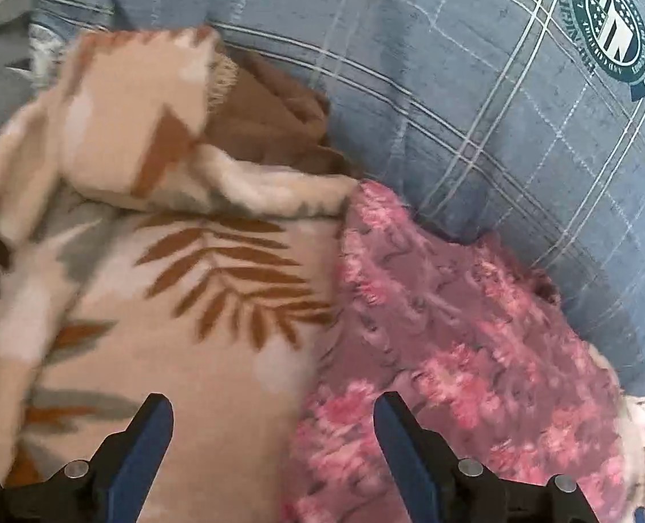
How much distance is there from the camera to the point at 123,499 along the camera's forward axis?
0.06 meters

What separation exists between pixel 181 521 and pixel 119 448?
0.307 ft

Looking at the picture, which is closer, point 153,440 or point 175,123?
point 153,440

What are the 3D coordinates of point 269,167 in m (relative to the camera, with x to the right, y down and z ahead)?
(-0.038, -0.070, 0.255)

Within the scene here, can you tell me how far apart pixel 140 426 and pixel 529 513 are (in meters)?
0.10

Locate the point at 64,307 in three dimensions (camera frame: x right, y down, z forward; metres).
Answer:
(-0.138, 0.023, 0.153)

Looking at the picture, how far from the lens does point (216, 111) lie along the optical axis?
21.8 cm

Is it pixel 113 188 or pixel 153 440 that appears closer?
pixel 153 440

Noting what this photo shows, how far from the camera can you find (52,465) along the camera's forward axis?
10.8 cm

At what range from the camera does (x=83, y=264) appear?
17.2 centimetres

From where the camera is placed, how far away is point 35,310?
14.1 centimetres

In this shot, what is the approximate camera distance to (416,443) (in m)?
0.08

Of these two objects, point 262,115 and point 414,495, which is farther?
point 262,115

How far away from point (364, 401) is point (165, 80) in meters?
0.22

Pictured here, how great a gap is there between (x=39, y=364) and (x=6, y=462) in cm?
5.6

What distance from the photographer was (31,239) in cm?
15.9

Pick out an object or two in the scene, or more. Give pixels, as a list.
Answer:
- round green-and-white crest (613, 23)

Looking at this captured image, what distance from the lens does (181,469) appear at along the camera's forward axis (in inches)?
5.43
